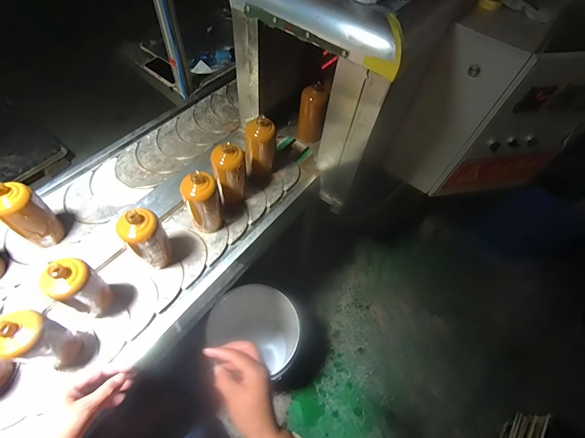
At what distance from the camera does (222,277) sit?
769 millimetres

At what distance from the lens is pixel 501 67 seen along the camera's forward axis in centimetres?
71.7

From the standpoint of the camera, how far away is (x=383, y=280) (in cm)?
155.2

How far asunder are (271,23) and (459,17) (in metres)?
0.451

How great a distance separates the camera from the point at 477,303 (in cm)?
139.0

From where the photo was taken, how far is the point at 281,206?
2.853 ft

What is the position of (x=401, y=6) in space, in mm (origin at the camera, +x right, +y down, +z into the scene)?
(215, -421, 624)

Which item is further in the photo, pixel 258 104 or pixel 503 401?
pixel 503 401

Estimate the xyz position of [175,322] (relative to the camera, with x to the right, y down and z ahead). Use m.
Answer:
(-0.260, 0.231, 0.701)

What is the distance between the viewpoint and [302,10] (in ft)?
2.098

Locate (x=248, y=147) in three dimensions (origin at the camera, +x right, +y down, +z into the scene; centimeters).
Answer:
(-12.2, -19.7, 87.2)

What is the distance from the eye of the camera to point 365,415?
3.953 ft

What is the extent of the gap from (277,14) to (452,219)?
1.233 metres

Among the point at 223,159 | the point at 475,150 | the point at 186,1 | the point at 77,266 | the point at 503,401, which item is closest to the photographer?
the point at 77,266

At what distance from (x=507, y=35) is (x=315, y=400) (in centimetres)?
128.9

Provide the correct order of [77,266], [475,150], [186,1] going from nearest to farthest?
[77,266] → [475,150] → [186,1]

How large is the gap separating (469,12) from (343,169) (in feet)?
1.548

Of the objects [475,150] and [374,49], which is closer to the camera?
[374,49]

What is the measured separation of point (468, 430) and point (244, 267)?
1089mm

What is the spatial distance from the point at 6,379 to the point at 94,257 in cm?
27.4

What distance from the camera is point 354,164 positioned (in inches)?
32.77

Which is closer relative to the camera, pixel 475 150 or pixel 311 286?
pixel 475 150

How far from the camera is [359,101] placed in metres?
0.691
